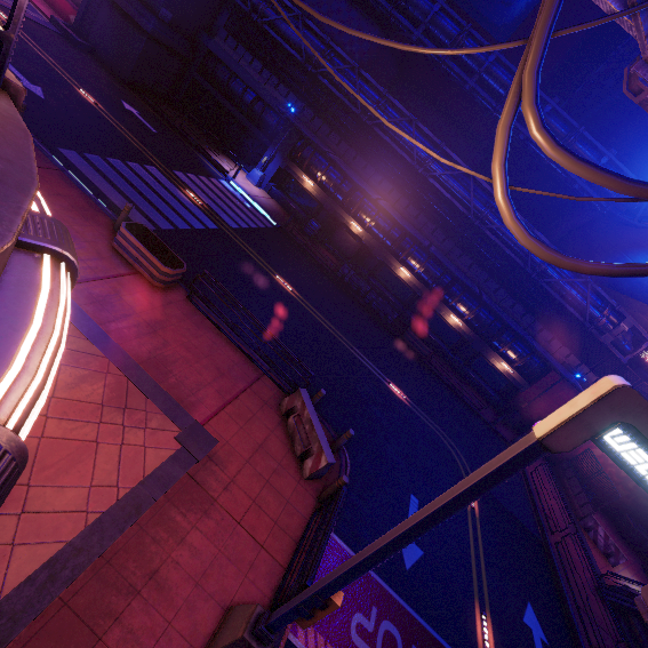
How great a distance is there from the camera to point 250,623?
19.7 ft

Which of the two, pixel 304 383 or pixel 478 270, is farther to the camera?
pixel 478 270

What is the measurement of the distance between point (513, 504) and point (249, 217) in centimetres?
2144

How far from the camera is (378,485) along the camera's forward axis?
12.3 m

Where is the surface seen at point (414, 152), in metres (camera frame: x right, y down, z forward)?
(5.89, -11.10, 23.19)

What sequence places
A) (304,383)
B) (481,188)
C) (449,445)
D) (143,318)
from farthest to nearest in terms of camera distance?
(481,188), (449,445), (304,383), (143,318)

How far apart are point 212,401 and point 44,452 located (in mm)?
3786

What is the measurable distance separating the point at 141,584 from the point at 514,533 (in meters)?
15.8

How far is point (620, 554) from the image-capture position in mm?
19904

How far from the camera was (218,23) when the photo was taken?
27205 mm

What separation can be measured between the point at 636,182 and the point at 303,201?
2615 centimetres

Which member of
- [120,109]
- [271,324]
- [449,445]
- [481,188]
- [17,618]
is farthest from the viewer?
[481,188]

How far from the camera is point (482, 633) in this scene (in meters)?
10.5

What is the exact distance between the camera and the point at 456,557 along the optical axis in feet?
40.0

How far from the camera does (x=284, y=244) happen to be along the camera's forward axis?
76.5ft

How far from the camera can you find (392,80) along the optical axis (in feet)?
108

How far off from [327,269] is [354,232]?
4.52 meters

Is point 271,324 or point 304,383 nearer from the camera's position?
point 304,383

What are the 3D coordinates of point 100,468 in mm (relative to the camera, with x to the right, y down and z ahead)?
(-4140, 2668, 7052)

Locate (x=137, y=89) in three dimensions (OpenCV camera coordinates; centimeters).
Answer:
(-1288, -1631, 2578)

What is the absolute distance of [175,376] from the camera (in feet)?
32.0

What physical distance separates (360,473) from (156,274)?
29.8 feet

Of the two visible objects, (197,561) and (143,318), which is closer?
(197,561)
